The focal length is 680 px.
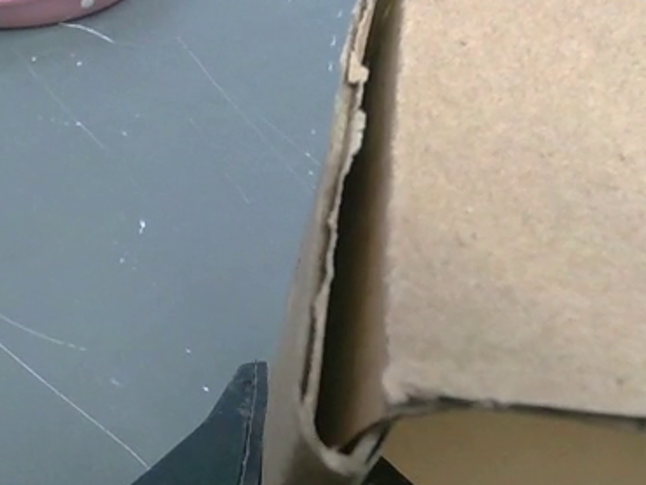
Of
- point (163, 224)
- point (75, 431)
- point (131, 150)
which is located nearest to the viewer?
point (75, 431)

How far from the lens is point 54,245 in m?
0.26

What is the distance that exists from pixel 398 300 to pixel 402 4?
1.34 inches

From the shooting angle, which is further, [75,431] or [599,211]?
[75,431]

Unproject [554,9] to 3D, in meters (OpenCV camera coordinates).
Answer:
(0.024, -0.024, 0.075)

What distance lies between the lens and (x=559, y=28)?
0.07 m

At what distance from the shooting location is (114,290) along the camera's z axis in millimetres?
251

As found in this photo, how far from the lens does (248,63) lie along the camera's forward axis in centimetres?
35.0

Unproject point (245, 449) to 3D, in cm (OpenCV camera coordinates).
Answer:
(-1.1, 2.9, 9.5)

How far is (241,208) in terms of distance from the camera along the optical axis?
28.9cm

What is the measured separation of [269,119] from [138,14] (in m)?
0.10

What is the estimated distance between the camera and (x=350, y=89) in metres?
0.07

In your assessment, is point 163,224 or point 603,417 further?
point 163,224

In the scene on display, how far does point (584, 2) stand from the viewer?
7.6 centimetres

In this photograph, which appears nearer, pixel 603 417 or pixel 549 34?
pixel 603 417

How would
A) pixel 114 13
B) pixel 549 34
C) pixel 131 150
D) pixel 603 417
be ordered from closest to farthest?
pixel 603 417
pixel 549 34
pixel 131 150
pixel 114 13

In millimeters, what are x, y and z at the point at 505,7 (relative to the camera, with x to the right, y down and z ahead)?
(19, -24, 73)

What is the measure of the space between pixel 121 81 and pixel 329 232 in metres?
0.29

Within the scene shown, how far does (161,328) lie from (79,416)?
0.142 feet

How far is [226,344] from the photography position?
24.6 centimetres

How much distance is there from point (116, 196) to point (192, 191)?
3.2cm

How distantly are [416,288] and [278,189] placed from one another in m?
0.25

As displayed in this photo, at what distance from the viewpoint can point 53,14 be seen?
33.5 centimetres
